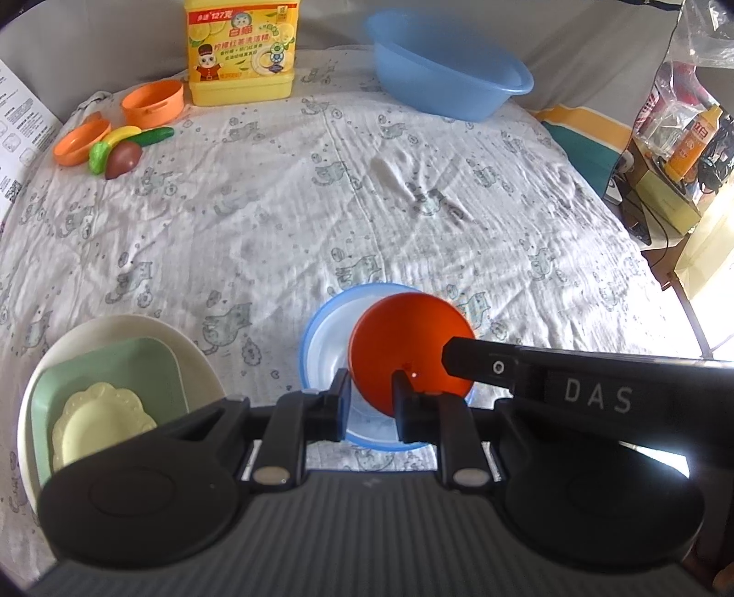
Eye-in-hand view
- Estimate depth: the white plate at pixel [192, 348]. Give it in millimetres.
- 196 mm.
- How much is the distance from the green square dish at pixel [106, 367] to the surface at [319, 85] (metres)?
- 0.457 m.
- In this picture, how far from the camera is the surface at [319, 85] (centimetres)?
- 43.7 cm.
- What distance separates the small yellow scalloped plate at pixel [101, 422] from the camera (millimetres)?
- 164 mm.
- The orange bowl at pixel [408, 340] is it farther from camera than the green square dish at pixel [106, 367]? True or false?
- False.
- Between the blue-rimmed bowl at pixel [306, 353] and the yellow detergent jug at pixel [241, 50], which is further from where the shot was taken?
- The yellow detergent jug.
